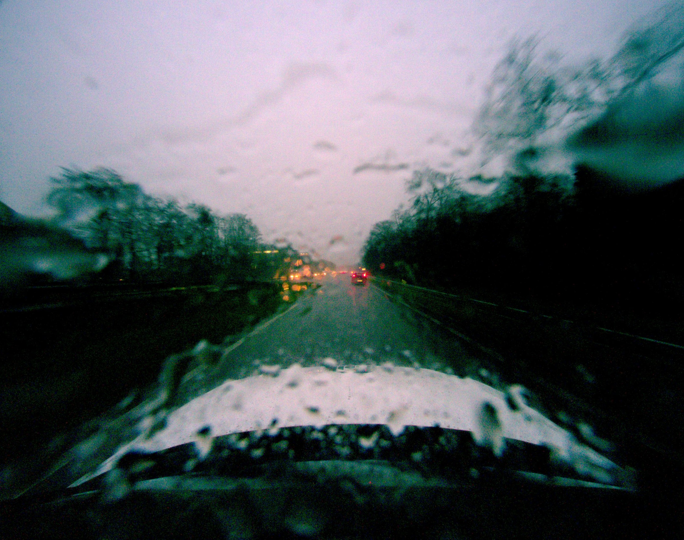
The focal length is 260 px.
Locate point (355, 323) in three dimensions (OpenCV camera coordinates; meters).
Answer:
(0.23, 1.55, 7.26)

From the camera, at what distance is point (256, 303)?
12.7m

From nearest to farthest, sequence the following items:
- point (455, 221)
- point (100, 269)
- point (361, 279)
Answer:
point (455, 221), point (361, 279), point (100, 269)

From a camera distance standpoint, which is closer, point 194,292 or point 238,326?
point 238,326

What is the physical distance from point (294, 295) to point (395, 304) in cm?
581

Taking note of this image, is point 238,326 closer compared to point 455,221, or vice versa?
point 238,326

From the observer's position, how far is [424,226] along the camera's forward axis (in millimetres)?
37297

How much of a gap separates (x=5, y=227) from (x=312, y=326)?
158 ft

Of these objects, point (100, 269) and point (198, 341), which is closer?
point (198, 341)

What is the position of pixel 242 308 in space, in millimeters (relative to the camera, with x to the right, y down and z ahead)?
(-4473, 1681, 10950)

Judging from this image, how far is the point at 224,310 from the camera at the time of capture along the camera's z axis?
1050cm

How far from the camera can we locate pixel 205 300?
500 inches

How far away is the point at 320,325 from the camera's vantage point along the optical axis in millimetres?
7190

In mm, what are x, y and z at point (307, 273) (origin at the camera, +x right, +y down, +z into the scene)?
(-8985, 991, 58291)

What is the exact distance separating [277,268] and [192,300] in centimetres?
443

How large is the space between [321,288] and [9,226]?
40410mm

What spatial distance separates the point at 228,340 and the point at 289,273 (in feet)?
28.8

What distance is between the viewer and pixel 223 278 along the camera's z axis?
1564 cm

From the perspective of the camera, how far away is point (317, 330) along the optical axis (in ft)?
22.2

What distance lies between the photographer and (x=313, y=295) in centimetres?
1652

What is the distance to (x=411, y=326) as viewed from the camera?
265 inches

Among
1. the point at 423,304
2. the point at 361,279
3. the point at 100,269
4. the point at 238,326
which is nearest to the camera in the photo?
the point at 238,326

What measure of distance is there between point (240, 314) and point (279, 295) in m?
7.06
